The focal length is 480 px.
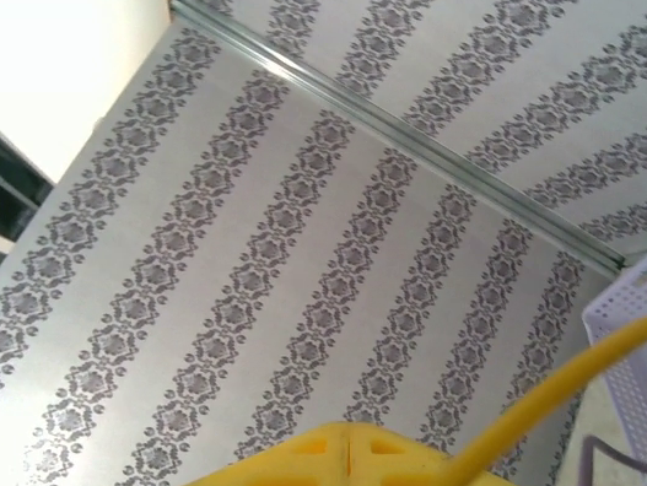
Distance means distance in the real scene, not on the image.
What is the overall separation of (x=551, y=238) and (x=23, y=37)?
2.42 metres

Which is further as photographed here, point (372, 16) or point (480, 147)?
point (480, 147)

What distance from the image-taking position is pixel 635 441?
59.5 cm

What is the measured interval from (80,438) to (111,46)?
2.77 meters

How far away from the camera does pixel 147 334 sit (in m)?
0.74

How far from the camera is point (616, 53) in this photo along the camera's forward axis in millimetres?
561

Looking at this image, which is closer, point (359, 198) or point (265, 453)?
point (265, 453)

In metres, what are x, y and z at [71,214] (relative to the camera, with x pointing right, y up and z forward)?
(-0.379, 0.043, 0.746)

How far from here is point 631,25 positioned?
1.718 feet

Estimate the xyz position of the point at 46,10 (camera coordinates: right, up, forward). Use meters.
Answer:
(-1.256, 1.053, 2.283)

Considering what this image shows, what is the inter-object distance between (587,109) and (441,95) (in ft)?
0.71

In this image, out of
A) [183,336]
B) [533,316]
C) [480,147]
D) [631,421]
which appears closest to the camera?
[631,421]

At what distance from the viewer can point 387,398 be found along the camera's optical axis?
0.80 metres

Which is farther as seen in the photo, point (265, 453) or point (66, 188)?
point (66, 188)

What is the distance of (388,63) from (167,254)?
45.7 centimetres

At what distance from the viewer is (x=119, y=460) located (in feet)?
2.29

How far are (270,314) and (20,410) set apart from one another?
37.5cm

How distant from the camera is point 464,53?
0.67 metres

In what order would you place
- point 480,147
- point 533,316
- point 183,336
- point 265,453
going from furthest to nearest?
point 533,316 → point 480,147 → point 183,336 → point 265,453

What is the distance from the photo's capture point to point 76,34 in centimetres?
257.4

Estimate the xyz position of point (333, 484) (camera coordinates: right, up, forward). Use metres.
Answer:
(0.001, -0.034, 0.066)

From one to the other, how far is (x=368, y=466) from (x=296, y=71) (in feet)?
2.81

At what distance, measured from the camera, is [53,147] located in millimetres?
2995
